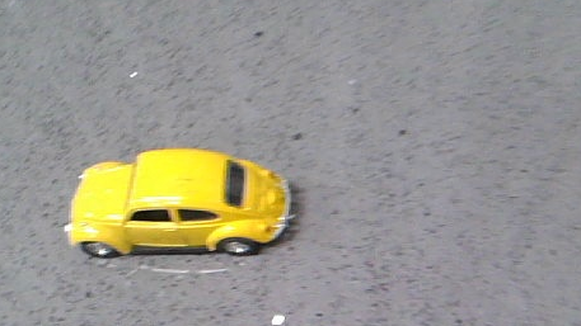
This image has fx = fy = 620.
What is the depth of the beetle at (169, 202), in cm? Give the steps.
Physical size ≈ 10.7 cm
Opposite edges: (71, 204), (289, 200)
Apparent size = √((289 - 71)² + (204 - 200)²) = 218 px
Depth = focal length × physical size / apparent size = 620 × 10.7 / 218 = 30.4 cm
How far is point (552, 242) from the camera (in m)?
0.309
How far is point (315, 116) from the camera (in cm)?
36.1
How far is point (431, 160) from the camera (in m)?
0.340
